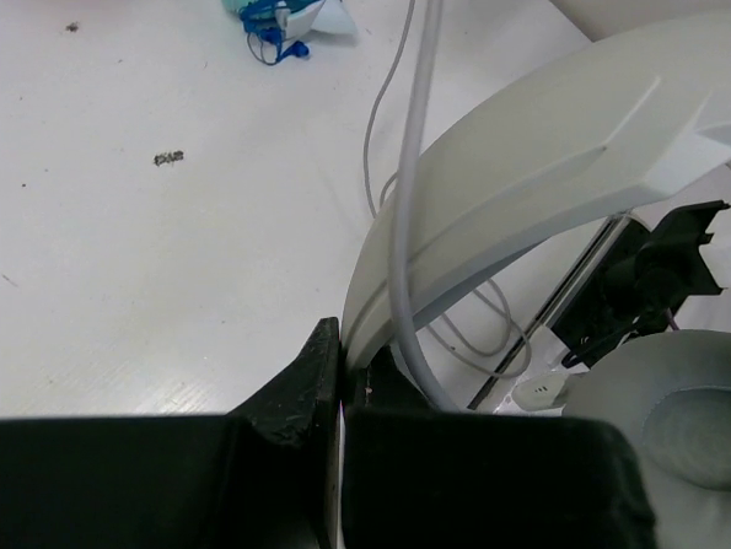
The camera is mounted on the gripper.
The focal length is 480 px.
1. Give me the range from the camera to pixel column 76, row 54. I need it in cm. Answer in JSON.
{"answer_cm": 48.1}
2. What distance separates pixel column 211, row 205 from the camera? I need it in cm. Answer in JSON.
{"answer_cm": 47.3}
3. Which is further into the scene, pixel column 598, row 165 or pixel column 396, row 200? Answer in JSON.
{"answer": "pixel column 396, row 200"}
4. Camera distance of pixel column 294, row 525? I need it in cm. Answer in JSON.
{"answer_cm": 6.1}
5. How far apart, point to point, are pixel column 576, row 222 and pixel column 76, row 54? I need it in cm. Answer in JSON.
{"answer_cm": 55.6}
6. From the camera, how far is pixel column 576, row 222? I need it in cm. Answer in JSON.
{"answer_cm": 7.7}
7. Depth of pixel column 568, row 155 from the viewer? I need it in cm. Answer in JSON.
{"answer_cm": 7.8}
